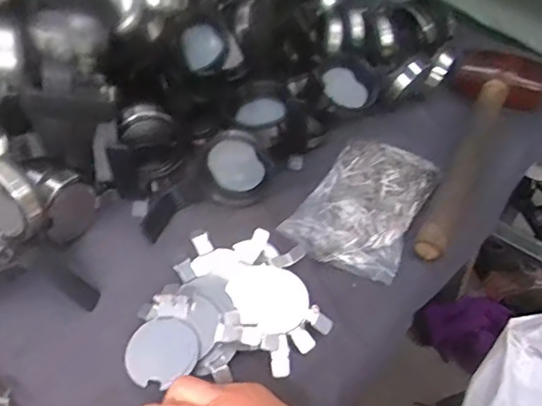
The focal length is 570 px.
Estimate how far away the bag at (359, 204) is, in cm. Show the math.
Edges: (386, 143), (330, 265)
True span ≈ 12.7 cm
Span in the image = √((386 − 330)² + (265 − 143)²) = 134 px
Depth = focal length × true span ÷ span in the image = 570 × 12.7 ÷ 134 = 54.0 cm
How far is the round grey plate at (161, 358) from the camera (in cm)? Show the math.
Edges: (124, 353), (199, 353)
True span ≈ 5.8 cm
Span in the image = 199 − 124 = 75 px
Depth = focal length × true span ÷ span in the image = 570 × 5.8 ÷ 75 = 44.1 cm
